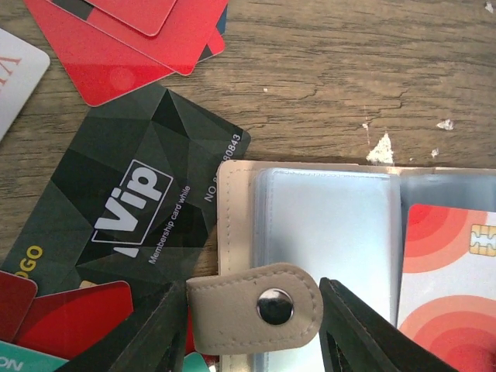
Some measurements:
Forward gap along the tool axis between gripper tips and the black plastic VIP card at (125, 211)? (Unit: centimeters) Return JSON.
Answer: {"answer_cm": 1.7}
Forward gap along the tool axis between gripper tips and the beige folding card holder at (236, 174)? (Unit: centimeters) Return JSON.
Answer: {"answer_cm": 3.1}
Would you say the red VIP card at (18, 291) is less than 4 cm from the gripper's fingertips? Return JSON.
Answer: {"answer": false}
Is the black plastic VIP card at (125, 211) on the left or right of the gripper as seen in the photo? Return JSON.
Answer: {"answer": "left"}
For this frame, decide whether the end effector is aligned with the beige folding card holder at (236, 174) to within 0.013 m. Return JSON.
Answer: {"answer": false}
